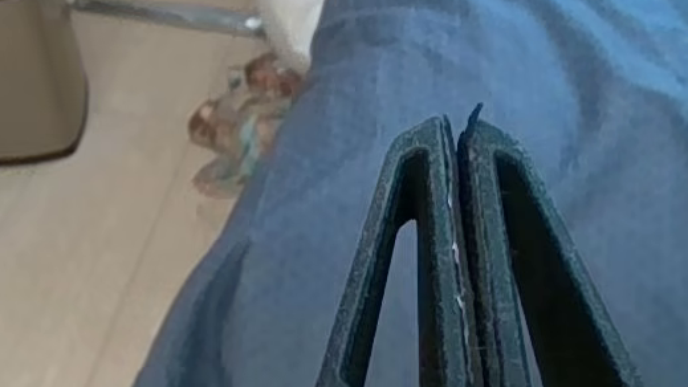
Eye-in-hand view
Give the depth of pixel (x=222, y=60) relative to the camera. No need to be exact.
139 centimetres
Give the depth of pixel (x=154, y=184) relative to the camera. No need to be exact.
121 centimetres
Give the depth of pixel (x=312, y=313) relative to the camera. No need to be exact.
38 centimetres
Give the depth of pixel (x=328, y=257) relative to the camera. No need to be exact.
37 centimetres
